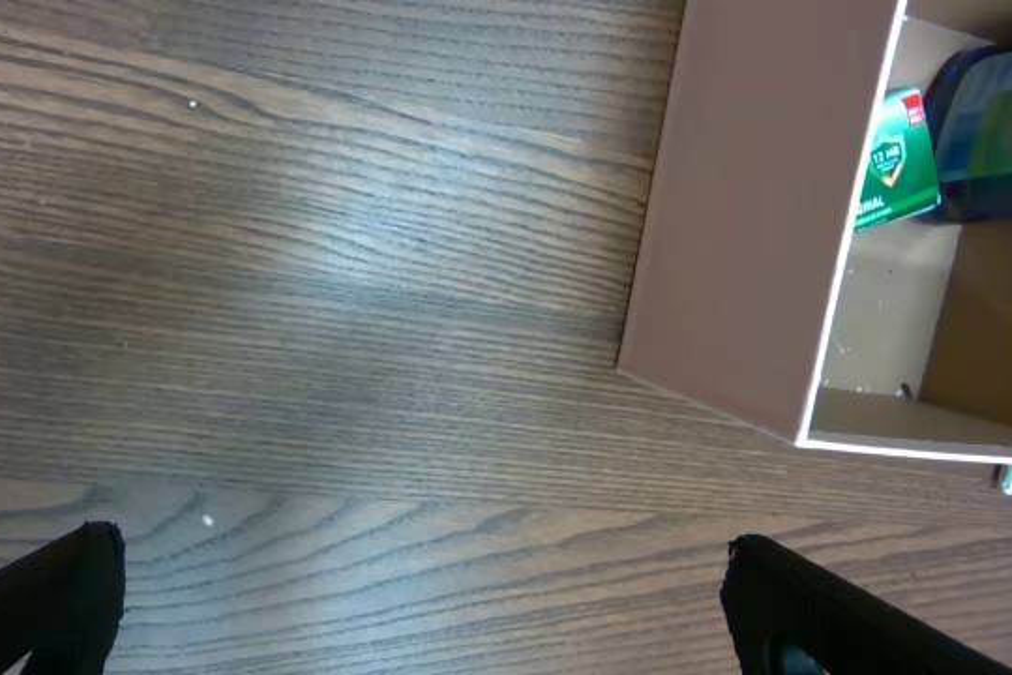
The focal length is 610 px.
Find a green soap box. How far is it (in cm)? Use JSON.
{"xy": [900, 194], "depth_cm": 26.4}
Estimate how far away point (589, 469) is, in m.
0.284
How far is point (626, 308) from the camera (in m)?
0.274
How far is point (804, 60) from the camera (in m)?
0.192
